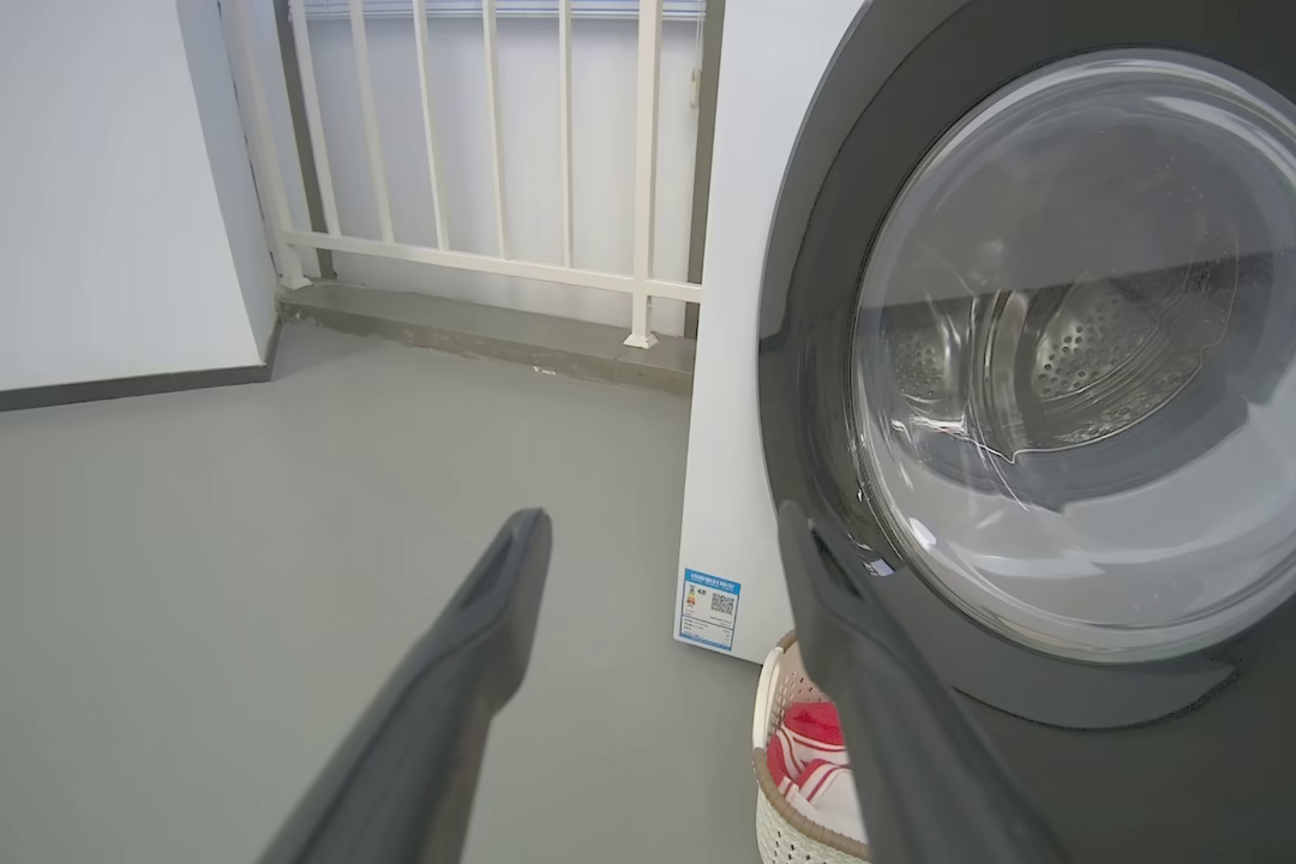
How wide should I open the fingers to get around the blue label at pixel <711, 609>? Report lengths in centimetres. 6.5 cm
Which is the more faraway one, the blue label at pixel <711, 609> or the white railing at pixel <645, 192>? the white railing
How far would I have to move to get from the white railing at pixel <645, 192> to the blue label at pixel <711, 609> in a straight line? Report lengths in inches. 33.4 in
